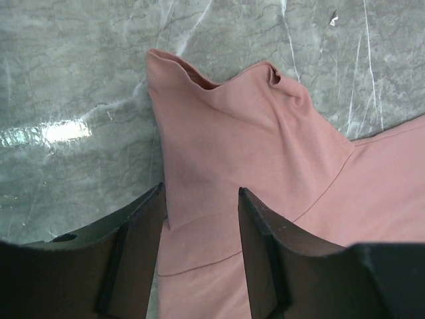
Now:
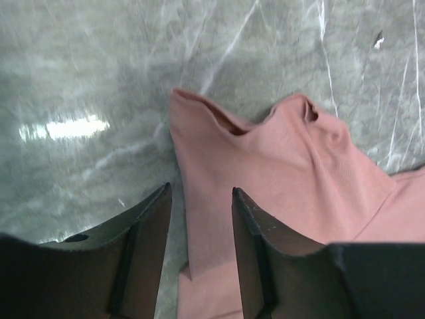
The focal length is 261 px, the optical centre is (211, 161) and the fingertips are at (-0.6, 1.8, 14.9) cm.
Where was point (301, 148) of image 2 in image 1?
[268, 110]
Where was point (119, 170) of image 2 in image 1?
[101, 125]
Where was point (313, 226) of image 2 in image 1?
[283, 185]
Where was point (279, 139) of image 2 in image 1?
[248, 100]
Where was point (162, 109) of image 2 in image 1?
[140, 70]
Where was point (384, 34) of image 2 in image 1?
[338, 13]
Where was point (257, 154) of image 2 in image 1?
[228, 114]
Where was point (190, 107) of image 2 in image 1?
[166, 68]
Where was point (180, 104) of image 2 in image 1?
[157, 64]
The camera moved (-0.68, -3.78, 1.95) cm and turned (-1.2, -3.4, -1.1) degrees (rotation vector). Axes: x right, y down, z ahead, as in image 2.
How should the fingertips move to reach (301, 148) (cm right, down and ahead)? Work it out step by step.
Same point in image 1: (268, 110)
Lens distortion: small
With the camera's turn undone = (268, 110) rotated by (1.2, 3.4, 1.1) degrees = (286, 105)
Parallax in y = 105 - 148 = -43 px
Pixels from centre = 105 - 161 = -56 px
Depth = (focal length * move down - pixels from centre * move ahead) / parallax = (261 * (-3.78) - (-56) * 1.95) / (-43) = (-986.58 - (-109.2)) / (-43) = -877.38 / (-43) = 20.4 cm
Right of the camera = (x - centre x) * depth / focal length = (301 - 211) * 20.4 / 261 = 7.0 cm
Down from the camera = (y - centre y) * depth / focal length = (148 - 161) * 20.4 / 261 = -1.0 cm
Offset = (right, down, depth) - fingertips = (7.0, -1.0, 20.4) - (-0.6, 1.8, 14.9) = (7.6, -2.8, 5.5) cm
Would the fingertips close on that exact spot? no
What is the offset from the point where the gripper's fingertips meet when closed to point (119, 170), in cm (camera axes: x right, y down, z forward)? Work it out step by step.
Same point in image 1: (101, 125)
Lens distortion: small
With the camera's turn undone = (101, 125) rotated by (1.2, 3.4, 1.1) degrees = (119, 118)
Parallax in y = 118 - 170 = -52 px
Pixels from centre = 118 - 161 = -43 px
Depth = (focal length * move down - pixels from centre * move ahead) / parallax = (261 * (-3.78) - (-43) * 1.95) / (-52) = (-986.58 - (-83.85)) / (-52) = -902.73 / (-52) = 17.4 cm
Right of the camera = (x - centre x) * depth / focal length = (119 - 211) * 17.4 / 261 = -6.1 cm
Down from the camera = (y - centre y) * depth / focal length = (170 - 161) * 17.4 / 261 = 0.6 cm
Offset = (right, down, depth) - fingertips = (-6.1, 0.6, 17.4) - (-0.6, 1.8, 14.9) = (-5.5, -1.2, 2.5) cm
Would the fingertips close on that exact spot? no
